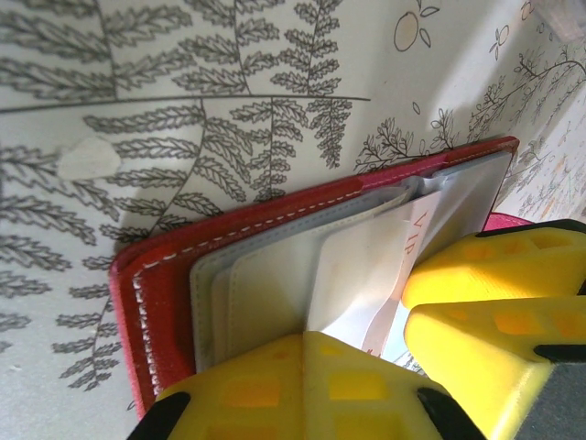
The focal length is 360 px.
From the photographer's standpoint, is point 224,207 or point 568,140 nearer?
point 224,207

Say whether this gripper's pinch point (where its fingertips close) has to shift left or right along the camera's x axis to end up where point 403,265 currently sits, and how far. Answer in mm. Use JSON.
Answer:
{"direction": "right", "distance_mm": 34}

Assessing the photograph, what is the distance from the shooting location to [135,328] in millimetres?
61

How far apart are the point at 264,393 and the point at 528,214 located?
271mm

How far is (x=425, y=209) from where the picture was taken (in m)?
0.11

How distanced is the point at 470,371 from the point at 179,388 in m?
0.08

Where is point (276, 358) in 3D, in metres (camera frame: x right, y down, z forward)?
(-0.004, 0.029, 0.076)

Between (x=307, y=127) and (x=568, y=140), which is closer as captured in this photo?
(x=307, y=127)

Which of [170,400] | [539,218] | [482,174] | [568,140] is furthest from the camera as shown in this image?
[539,218]

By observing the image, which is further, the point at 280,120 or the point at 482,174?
the point at 482,174

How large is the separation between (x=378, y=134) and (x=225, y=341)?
60 millimetres

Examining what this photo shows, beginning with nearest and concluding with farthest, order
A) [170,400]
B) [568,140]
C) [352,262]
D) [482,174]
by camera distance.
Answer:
[170,400] → [352,262] → [482,174] → [568,140]

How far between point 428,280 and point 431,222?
0.073ft

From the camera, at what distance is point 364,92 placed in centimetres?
7.7

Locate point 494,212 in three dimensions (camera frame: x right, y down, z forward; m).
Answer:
(0.109, -0.005, 0.194)

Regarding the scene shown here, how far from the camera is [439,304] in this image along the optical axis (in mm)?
109

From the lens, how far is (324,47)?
6.4 centimetres

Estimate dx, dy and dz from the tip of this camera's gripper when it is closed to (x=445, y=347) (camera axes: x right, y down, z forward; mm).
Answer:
(41, 2, 9)

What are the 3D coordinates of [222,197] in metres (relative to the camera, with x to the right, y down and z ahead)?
(-0.013, -0.004, 0.064)

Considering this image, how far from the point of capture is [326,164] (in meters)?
0.08

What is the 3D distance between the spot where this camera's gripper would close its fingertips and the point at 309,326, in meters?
0.007

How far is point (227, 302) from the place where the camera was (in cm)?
7.1

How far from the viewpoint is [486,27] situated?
0.324ft

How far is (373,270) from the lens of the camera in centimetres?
10.6

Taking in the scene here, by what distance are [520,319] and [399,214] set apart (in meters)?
0.04

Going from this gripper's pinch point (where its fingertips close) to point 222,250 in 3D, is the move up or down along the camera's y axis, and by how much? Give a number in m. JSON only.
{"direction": "up", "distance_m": 0.029}

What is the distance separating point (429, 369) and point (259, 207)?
79 mm
